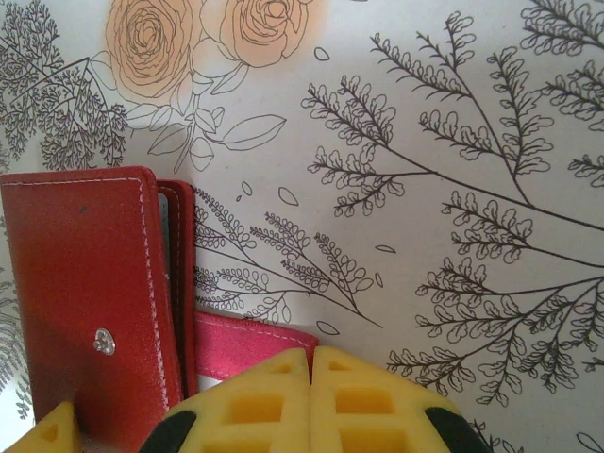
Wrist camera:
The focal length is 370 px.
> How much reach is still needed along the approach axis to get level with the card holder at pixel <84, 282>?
~2.7 cm.
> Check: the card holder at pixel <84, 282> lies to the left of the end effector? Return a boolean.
True
